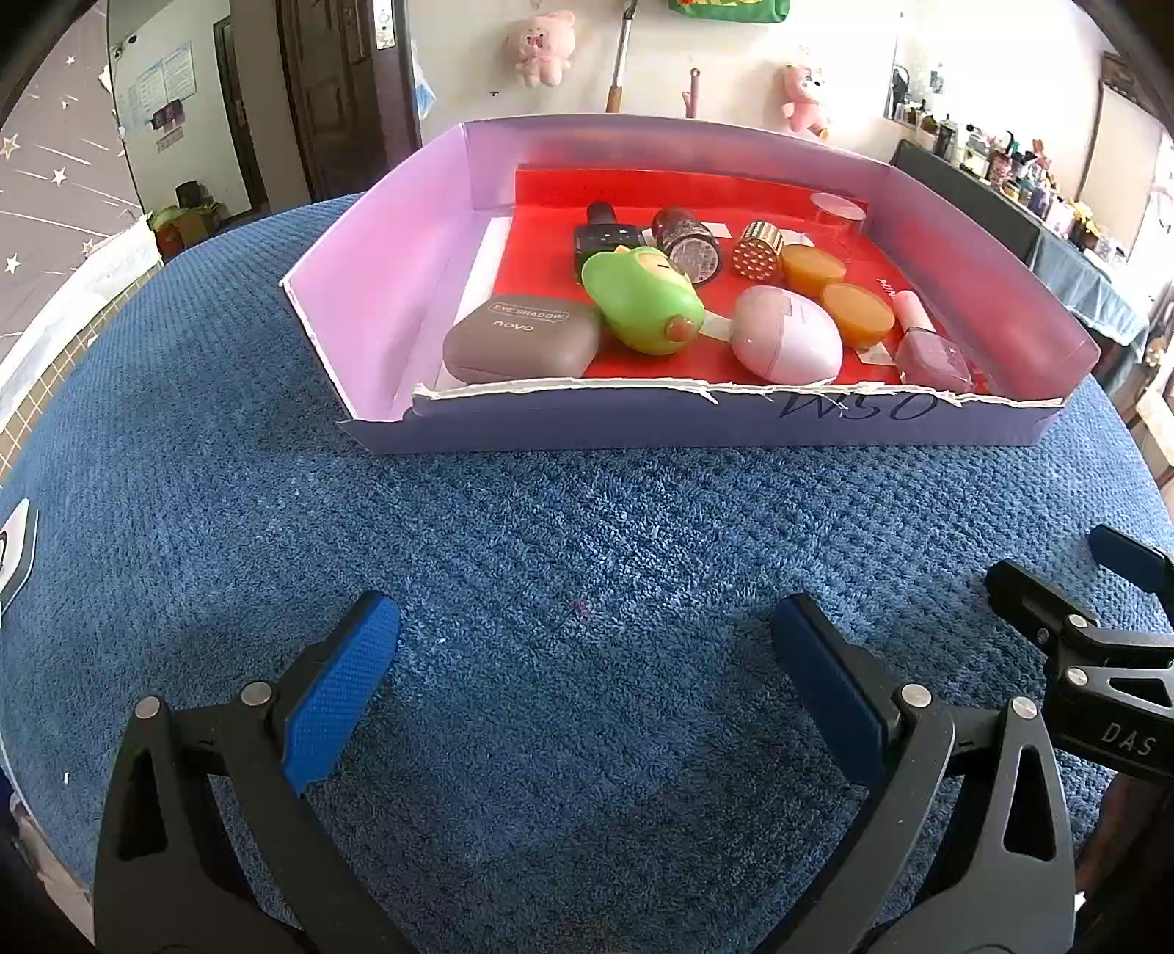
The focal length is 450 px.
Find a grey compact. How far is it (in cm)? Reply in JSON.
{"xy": [519, 336], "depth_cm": 14.0}
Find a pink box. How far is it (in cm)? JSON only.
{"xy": [409, 260], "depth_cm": 16.9}
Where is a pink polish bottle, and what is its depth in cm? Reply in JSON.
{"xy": [931, 359], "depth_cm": 14.8}
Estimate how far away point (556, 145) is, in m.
0.231
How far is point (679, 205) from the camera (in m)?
0.255
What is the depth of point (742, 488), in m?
0.131
